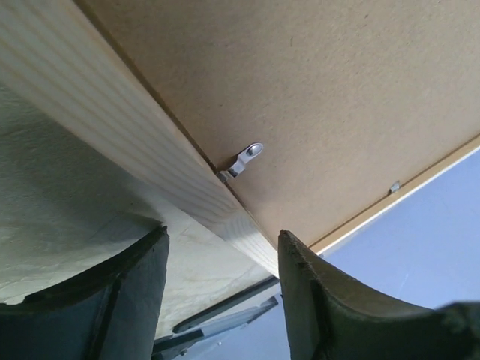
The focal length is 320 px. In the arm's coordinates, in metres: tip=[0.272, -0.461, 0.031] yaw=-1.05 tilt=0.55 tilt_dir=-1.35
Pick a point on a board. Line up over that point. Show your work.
Board: at (367, 90)
Where the gripper would land: (223, 235)
Error right in the picture: about 0.065 m
Error up in the picture: about 0.056 m
Picture right, in the arm's axes = (cos(yaw), sin(yaw)) = (cos(-1.05), sin(-1.05)) = (0.498, -0.867)
Picture up, in the arm's axes = (-sin(yaw), cos(yaw)) = (0.867, 0.498)
Move = error right * picture right + error up * picture up = 0.065 * (0.498, -0.867) + 0.056 * (0.867, 0.498) = (0.081, -0.028) m
Goal = tip + move = (0.272, -0.461) + (0.081, -0.028) = (0.353, -0.489) m
Length of the move = sqrt(0.081^2 + (-0.028)^2) = 0.086 m
Lined up already (within 0.02 m)? 0.086 >= 0.02, so no
